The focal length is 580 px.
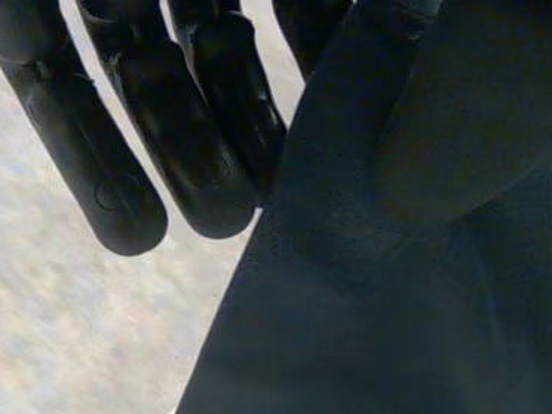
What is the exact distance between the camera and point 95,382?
2.141 ft

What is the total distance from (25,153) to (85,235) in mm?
106

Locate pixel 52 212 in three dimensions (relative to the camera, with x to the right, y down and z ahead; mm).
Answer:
(-242, 7, 635)

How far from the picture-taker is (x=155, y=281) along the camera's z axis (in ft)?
2.23

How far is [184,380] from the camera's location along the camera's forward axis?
2.268ft

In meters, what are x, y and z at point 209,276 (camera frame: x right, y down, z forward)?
(-0.080, 0.085, 0.703)

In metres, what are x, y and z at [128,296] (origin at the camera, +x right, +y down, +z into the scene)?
(-0.169, 0.103, 0.666)

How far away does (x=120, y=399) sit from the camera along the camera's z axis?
0.66m

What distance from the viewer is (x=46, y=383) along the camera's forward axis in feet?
2.08

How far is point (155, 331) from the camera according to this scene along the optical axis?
0.68 meters

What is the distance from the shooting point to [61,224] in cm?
63.9

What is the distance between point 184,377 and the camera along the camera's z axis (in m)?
0.69

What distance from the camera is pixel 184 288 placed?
69.1cm

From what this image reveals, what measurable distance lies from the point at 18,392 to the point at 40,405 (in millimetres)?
28

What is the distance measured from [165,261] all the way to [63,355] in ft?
0.50

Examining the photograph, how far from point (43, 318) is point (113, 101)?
0.826ft

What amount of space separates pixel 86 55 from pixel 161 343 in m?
0.34
